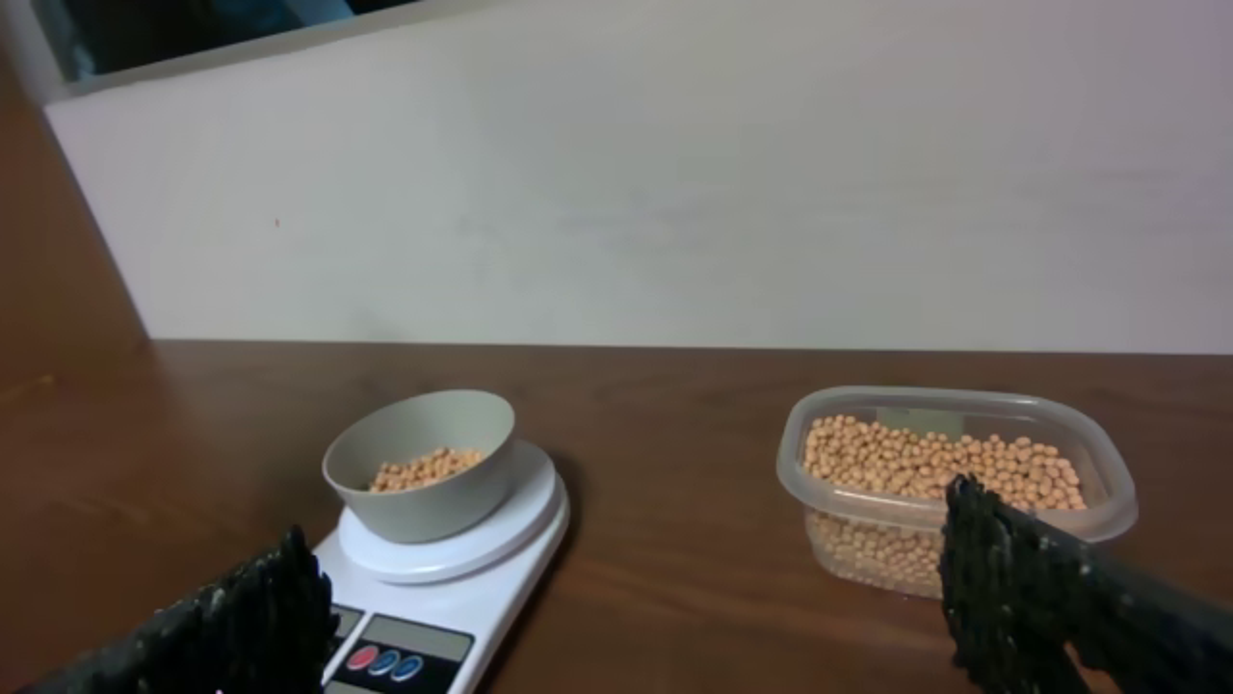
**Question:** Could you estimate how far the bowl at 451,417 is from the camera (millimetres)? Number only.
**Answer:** 447

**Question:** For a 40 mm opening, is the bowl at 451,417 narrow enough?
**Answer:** No

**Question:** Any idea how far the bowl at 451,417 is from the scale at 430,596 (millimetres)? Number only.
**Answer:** 132

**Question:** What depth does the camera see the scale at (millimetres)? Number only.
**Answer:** 350

